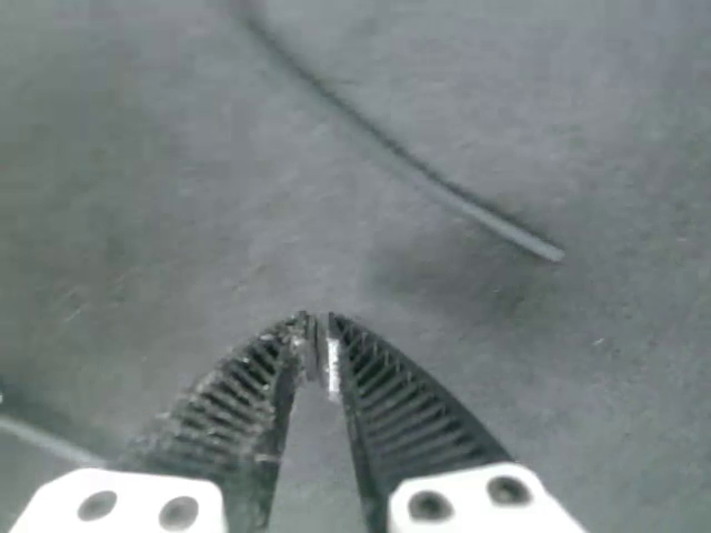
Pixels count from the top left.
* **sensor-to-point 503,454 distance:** 82 millimetres
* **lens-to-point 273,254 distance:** 141 millimetres
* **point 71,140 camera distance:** 129 millimetres
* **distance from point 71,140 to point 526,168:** 116 millimetres
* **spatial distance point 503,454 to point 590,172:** 80 millimetres
